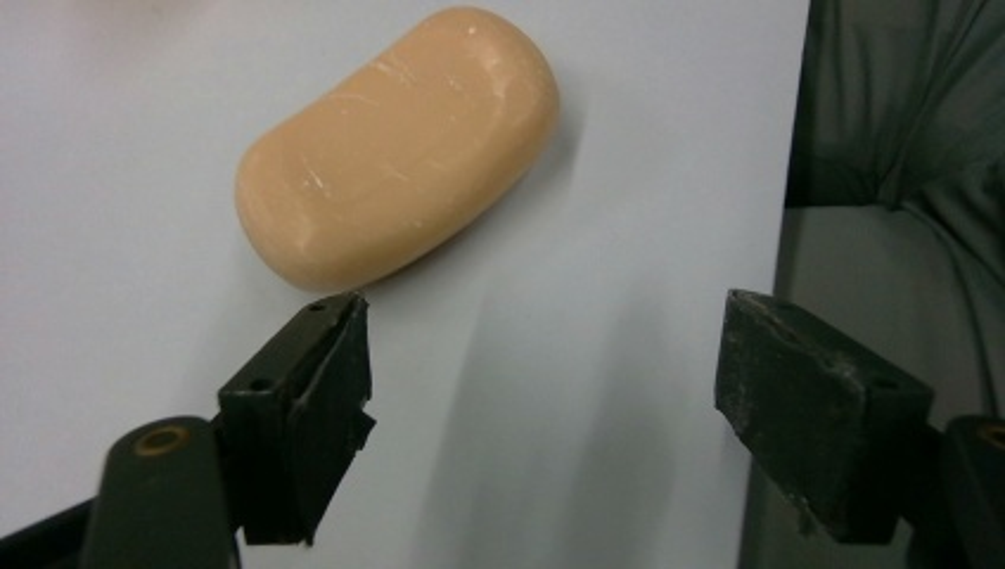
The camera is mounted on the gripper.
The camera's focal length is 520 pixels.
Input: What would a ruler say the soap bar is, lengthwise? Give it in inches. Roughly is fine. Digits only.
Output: 4
